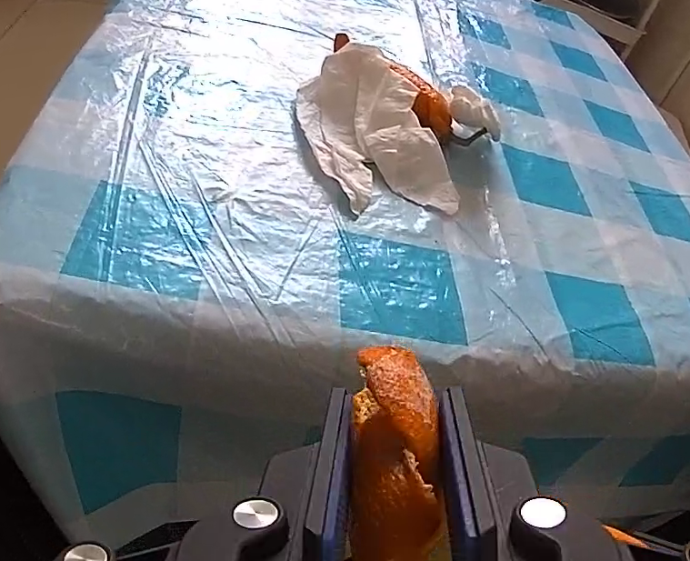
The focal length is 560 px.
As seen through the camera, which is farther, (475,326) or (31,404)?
(475,326)

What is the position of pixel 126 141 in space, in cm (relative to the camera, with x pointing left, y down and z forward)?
(10.8, -6.7, 25.5)

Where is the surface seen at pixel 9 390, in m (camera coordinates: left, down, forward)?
(0.132, 0.043, 0.189)

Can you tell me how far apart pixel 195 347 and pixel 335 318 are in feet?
0.185

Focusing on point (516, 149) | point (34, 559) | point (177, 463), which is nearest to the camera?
point (34, 559)

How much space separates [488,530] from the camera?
0.075 meters

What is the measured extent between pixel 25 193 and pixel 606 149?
1.297 ft

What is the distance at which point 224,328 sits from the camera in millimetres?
205

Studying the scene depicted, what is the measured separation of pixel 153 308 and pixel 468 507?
15.1 centimetres

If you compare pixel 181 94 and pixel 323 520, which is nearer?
pixel 323 520

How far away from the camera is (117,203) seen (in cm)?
22.8

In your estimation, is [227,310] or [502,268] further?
[502,268]

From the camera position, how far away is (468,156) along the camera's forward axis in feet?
1.086

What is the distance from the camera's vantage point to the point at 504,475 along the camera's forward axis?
0.091 m

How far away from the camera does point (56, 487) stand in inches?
8.03

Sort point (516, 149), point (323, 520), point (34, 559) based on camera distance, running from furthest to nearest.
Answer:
1. point (516, 149)
2. point (34, 559)
3. point (323, 520)

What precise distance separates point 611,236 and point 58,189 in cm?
30.8

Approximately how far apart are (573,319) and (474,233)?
68 millimetres

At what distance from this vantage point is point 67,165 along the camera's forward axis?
0.763ft

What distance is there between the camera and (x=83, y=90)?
0.885 ft

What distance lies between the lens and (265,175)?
0.267 meters

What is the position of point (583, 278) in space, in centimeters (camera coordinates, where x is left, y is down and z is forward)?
(-12.8, -0.1, 28.4)

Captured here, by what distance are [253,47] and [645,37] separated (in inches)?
44.55
